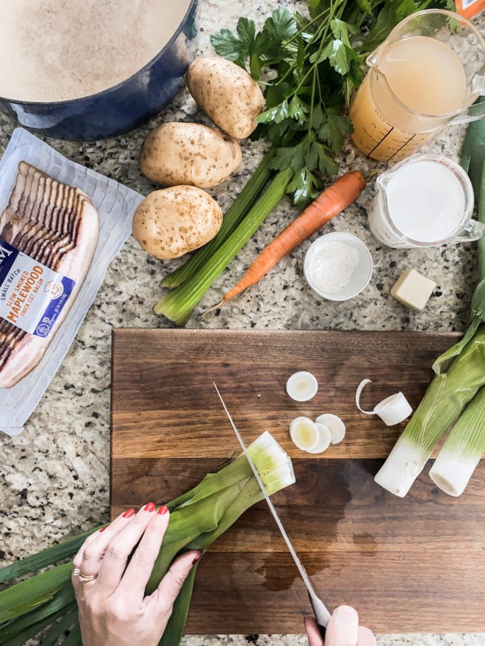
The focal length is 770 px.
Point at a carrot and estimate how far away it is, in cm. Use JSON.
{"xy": [303, 227], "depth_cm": 76.2}
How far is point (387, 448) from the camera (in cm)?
75.0
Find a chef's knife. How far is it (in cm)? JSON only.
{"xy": [313, 596], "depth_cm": 67.9}
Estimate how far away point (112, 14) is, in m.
0.697
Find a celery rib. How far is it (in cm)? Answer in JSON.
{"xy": [222, 256], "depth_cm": 75.6}
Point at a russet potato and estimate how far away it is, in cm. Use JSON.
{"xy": [189, 155], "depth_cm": 72.1}
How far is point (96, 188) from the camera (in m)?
0.780
